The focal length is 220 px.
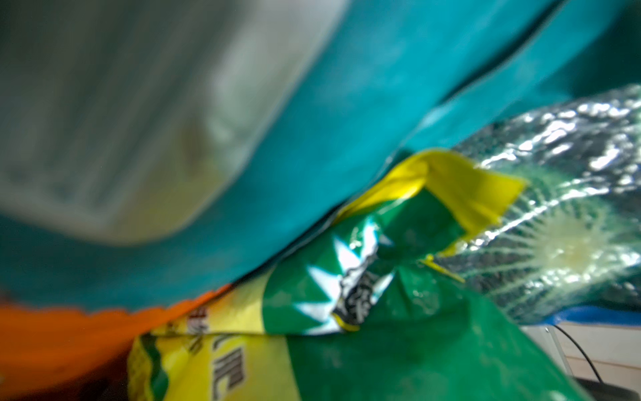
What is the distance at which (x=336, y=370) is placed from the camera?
69mm

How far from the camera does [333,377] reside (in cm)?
6.7

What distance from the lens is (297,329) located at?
0.287ft
